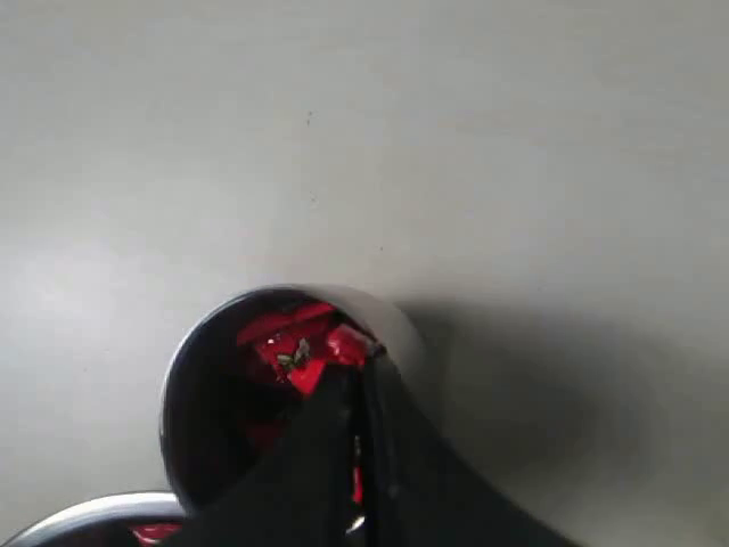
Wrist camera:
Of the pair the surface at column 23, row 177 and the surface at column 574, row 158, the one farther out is the surface at column 23, row 177.
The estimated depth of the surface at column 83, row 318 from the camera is 0.255 meters.
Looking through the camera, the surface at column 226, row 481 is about 0.159 meters away.
